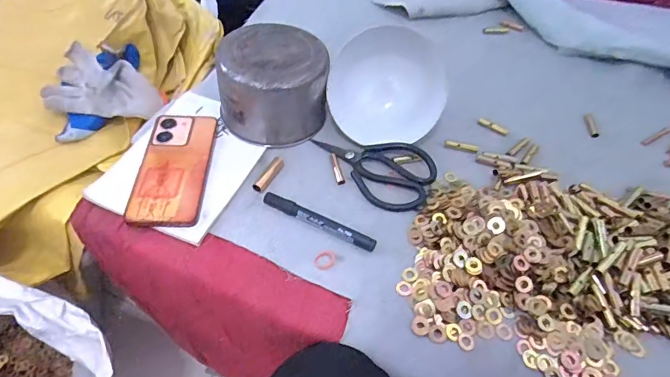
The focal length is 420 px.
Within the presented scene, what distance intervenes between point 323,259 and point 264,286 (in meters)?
0.067

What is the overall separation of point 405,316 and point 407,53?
30.8 centimetres

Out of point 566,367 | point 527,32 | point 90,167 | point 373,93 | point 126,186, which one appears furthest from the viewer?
point 527,32

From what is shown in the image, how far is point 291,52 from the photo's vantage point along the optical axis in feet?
1.661

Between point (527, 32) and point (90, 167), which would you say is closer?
point (90, 167)

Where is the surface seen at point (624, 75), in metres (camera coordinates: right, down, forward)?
(0.437, -0.171, 0.640)

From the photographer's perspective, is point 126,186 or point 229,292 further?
point 126,186

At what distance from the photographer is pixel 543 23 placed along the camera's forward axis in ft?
2.255

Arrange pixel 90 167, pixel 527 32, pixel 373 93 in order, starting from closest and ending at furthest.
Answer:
pixel 373 93
pixel 90 167
pixel 527 32

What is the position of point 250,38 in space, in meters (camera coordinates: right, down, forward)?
(-0.103, -0.184, 0.517)

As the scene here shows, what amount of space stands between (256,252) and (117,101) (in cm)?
39.0

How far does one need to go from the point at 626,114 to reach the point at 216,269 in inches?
24.21

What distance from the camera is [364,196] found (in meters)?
0.502

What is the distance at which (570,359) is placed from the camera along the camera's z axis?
1.309 ft

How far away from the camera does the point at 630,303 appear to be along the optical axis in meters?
0.419

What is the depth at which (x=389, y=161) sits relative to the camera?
523 mm

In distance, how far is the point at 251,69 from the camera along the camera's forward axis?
18.72 inches

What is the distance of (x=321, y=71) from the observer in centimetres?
49.8

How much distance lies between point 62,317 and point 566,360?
0.570m

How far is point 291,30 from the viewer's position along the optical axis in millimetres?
536

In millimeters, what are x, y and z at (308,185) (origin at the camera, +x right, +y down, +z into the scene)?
(-32, -4, 508)

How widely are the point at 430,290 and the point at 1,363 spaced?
77.9cm
